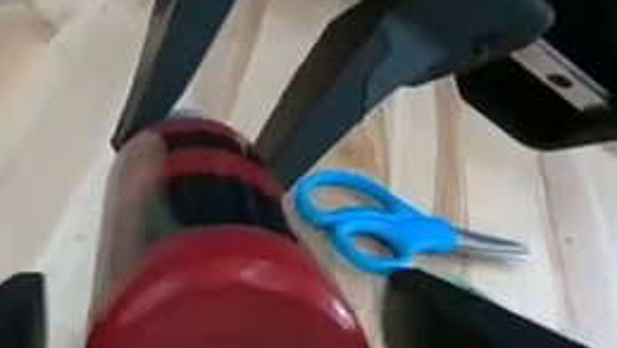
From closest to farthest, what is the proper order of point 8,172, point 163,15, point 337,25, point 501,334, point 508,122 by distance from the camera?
point 501,334, point 163,15, point 337,25, point 508,122, point 8,172

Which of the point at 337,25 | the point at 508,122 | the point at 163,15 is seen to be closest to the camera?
the point at 163,15

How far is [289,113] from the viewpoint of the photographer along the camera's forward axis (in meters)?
0.181

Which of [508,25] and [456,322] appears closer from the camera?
[456,322]

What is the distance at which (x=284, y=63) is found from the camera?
1.406ft

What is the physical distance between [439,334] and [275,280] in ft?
0.082

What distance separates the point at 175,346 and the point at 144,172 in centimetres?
4.1

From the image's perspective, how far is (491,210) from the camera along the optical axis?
42.4cm

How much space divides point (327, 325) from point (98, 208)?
220 millimetres

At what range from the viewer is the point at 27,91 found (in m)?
0.309

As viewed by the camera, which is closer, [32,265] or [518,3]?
[518,3]

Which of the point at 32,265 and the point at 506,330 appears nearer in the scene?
the point at 506,330

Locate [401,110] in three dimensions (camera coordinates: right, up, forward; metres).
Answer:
(0.049, 0.035, 0.453)

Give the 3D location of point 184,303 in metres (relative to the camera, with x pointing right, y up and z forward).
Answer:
(-0.013, -0.013, 0.077)

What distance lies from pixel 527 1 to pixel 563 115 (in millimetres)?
68

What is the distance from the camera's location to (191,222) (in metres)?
0.089

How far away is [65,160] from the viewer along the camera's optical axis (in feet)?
0.960

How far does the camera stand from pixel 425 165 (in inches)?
16.67

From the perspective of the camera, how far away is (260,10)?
1.498 ft

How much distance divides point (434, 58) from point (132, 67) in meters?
0.210

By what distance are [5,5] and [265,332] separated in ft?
1.014

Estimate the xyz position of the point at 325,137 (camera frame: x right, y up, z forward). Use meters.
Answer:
(0.003, 0.008, 0.172)

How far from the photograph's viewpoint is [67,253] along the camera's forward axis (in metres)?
0.262
